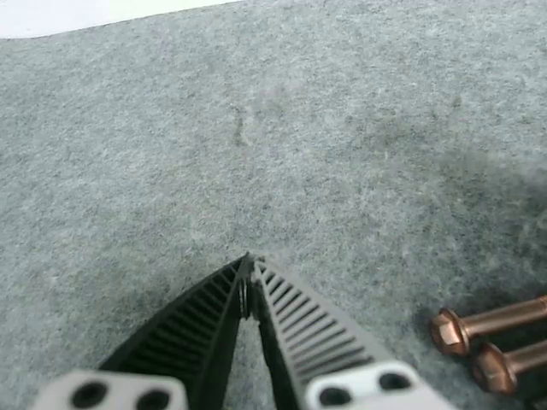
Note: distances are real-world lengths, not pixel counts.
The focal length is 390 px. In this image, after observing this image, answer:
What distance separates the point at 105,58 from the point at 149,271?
22.8 centimetres

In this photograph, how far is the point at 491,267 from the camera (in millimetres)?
171

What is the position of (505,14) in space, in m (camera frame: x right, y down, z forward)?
(0.167, -0.138, 0.278)

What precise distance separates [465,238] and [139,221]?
0.172 metres

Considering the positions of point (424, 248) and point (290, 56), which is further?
point (290, 56)

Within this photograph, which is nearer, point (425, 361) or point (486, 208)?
point (425, 361)

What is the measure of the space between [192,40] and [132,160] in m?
0.139

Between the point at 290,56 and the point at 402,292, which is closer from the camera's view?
the point at 402,292

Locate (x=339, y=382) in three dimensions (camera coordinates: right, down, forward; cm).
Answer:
(1.3, 3.5, 7.6)

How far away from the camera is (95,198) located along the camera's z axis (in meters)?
0.239

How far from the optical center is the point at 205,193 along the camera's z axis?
0.744ft

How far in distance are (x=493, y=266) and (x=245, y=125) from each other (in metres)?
0.165

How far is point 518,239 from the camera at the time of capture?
0.176m

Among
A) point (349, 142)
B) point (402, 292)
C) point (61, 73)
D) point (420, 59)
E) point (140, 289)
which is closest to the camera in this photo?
point (402, 292)

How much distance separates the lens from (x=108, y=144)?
268mm

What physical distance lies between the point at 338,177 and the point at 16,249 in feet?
0.624

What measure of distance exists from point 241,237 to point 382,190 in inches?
3.11

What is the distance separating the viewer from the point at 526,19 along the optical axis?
0.271m

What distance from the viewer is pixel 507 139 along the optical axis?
0.691 feet

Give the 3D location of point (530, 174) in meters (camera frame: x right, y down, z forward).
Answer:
(0.129, -0.016, 0.195)

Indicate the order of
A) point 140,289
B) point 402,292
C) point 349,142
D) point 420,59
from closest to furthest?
point 402,292 < point 140,289 < point 349,142 < point 420,59

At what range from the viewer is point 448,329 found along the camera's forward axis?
0.151 m

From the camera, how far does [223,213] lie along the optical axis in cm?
21.6
